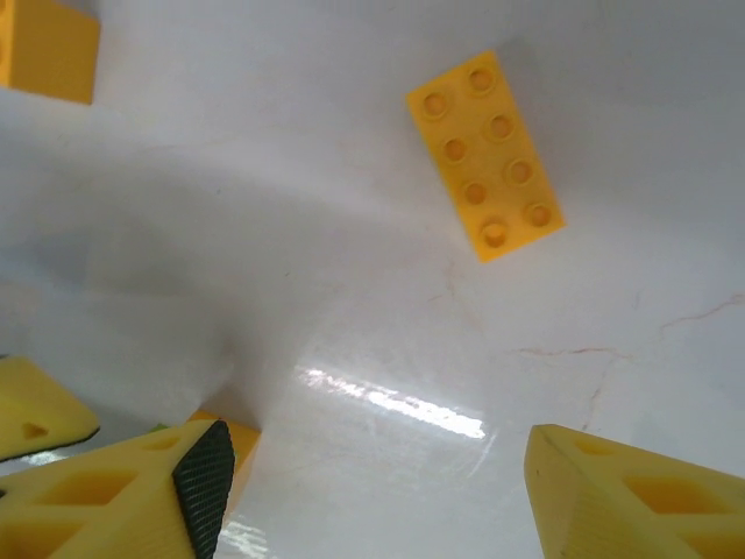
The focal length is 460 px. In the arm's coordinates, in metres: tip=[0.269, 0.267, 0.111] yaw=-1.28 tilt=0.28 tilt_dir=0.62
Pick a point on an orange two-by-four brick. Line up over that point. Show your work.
Orange two-by-four brick: at (472, 127)
Going straight down, the gripper lands at: (396, 314)
Error right in the image ≈ 0.024 m
Error up in the image ≈ 0.071 m
Image right, in the arm's axes = (cos(yaw), sin(yaw)) = (cos(-1.28), sin(-1.28)) = (0.287, -0.958)
Image up, in the arm's axes = (-sin(yaw), cos(yaw)) = (0.958, 0.287)
Move = error right × image right + error up × image up = 0.024 × (0.287, -0.958) + 0.071 × (0.958, 0.287) = (0.075, -0.003) m
Target = tip + move = (0.269, 0.267) + (0.075, -0.003) = (0.344, 0.264) m
Length of the move = √(0.075² + (-0.003)²) = 0.075 m
Lined up before the move (within 0.02 m)? 0.075 ≥ 0.02, so no
